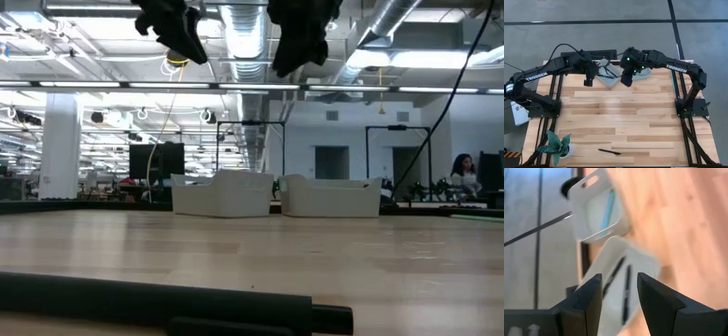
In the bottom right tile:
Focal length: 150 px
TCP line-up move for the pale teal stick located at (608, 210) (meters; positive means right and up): (0.00, 0.02)
